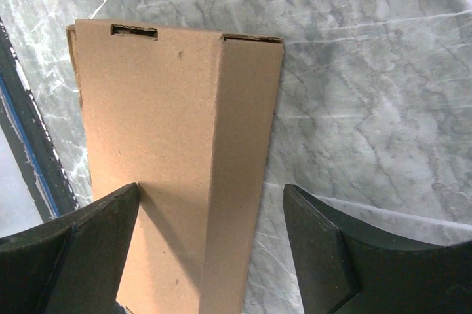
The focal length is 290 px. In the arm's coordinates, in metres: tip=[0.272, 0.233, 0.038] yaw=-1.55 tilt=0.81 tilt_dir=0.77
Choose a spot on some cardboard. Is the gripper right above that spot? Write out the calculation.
Cardboard: pixel (179, 84)
Going straight down, the gripper lands at: (211, 191)
Gap right in the picture ≈ 0.005 m (measured parallel to the ground, though from here the point appears left of the landing spot)
Gap up in the picture ≈ 0.056 m
Picture right, in the arm's axes = (cos(yaw), sin(yaw)) = (cos(-1.55), sin(-1.55)) = (0.021, -1.000)
Picture up, in the arm's axes = (-sin(yaw), cos(yaw)) = (1.000, 0.021)
Move = gap right × picture right + gap up × picture up = 0.005 × (0.021, -1.000) + 0.056 × (1.000, 0.021) = (0.056, -0.004) m
Goal = tip + move = (0.272, 0.233) + (0.056, -0.004) = (0.328, 0.229) m
Length of the move = √(0.056² + (-0.004)²) = 0.056 m
Lined up (within 0.02 m)? 0.056 ≥ 0.02, so no
